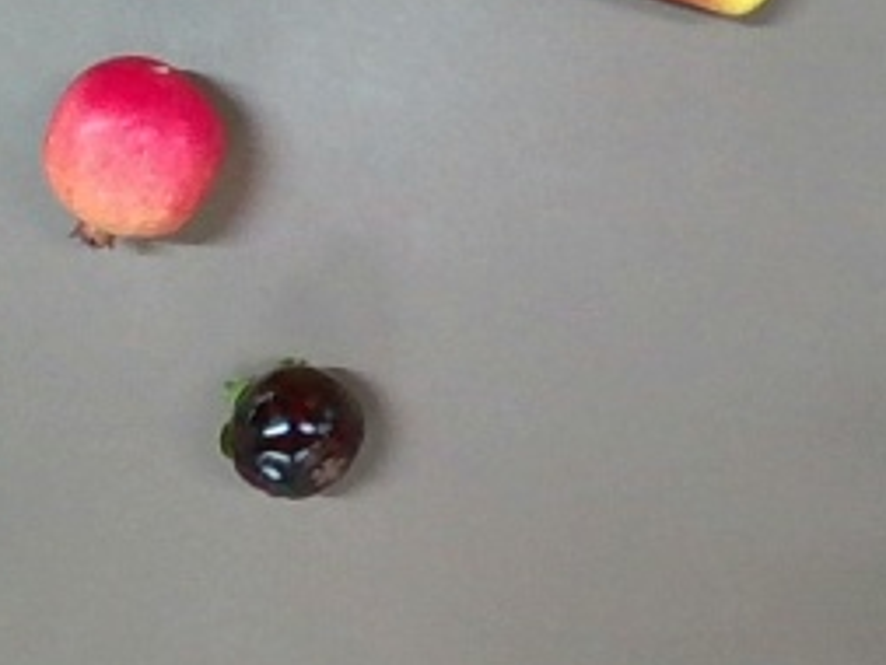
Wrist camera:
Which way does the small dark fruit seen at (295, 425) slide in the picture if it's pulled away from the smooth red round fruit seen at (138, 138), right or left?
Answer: right
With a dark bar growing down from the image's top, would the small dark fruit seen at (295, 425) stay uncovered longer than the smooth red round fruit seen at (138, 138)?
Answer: yes
